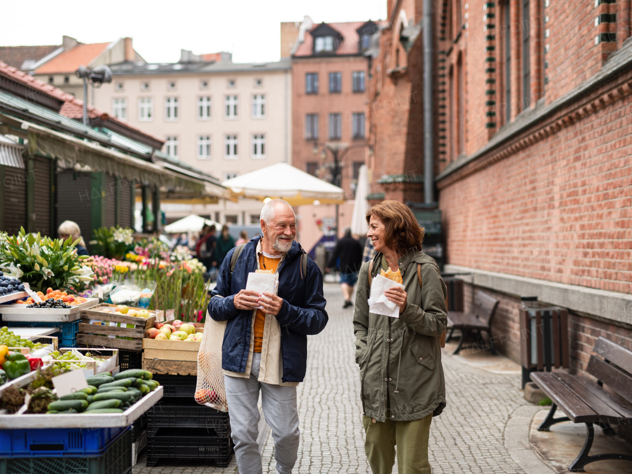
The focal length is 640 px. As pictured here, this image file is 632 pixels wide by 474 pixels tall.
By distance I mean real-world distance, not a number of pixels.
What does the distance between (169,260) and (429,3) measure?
9.62m

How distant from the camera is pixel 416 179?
1651 cm

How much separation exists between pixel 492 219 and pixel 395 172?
6.76 metres

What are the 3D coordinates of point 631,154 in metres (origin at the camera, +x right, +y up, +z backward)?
(2.71, 0.71, -5.40)

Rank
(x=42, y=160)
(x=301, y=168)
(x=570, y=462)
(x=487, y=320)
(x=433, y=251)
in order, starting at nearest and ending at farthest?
1. (x=570, y=462)
2. (x=487, y=320)
3. (x=42, y=160)
4. (x=433, y=251)
5. (x=301, y=168)

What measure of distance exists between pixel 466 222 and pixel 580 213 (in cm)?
591

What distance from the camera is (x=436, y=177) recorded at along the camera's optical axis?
51.8ft

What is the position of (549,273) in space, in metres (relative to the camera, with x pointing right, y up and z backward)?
(2.79, -0.43, -7.53)

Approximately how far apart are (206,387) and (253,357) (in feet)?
1.45

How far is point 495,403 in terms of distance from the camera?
667cm

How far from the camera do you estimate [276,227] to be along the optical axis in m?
3.70

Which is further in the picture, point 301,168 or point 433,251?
point 301,168

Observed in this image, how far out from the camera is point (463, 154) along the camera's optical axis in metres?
13.1

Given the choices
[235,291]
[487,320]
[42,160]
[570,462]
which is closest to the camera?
[235,291]

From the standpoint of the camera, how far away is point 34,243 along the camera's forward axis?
6.10 metres

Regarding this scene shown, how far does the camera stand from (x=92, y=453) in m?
3.12

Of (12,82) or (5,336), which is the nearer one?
(5,336)

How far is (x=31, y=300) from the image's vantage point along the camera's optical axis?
17.1 feet

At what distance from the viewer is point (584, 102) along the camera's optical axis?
6309mm

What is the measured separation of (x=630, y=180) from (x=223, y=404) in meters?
3.89

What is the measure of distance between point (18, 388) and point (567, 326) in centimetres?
532

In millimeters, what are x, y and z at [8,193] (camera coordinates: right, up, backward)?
(-4733, 673, -9880)

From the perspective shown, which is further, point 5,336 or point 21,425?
point 5,336
